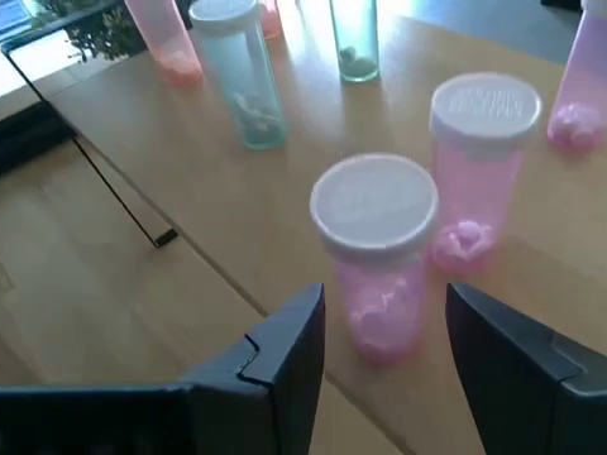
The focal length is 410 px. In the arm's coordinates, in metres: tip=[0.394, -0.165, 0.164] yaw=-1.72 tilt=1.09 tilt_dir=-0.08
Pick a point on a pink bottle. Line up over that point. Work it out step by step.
Pink bottle: at (374, 253)
Going straight down, the gripper lands at: (393, 296)
Gap right in the picture: about -0.002 m
Gap up in the picture: about -0.010 m (measured in the arm's xy plane; from this camera angle, the point appears above the landing spot)
Picture right, in the arm's axes = (cos(yaw), sin(yaw)) = (cos(-1.72), sin(-1.72)) = (-0.149, -0.989)
Picture up, in the arm's axes = (-sin(yaw), cos(yaw)) = (0.989, -0.149)
Move = gap right * picture right + gap up * picture up = -0.002 * (-0.149, -0.989) + (-0.010) * (0.989, -0.149) = (-0.010, 0.003) m
New position = tip + move = (0.394, -0.165) + (-0.010, 0.003) = (0.384, -0.162) m
Distance to move = sqrt((-0.010)^2 + 0.003^2) = 0.010 m
Lined up before moving (within 0.02 m)? 0.010 < 0.02, so yes
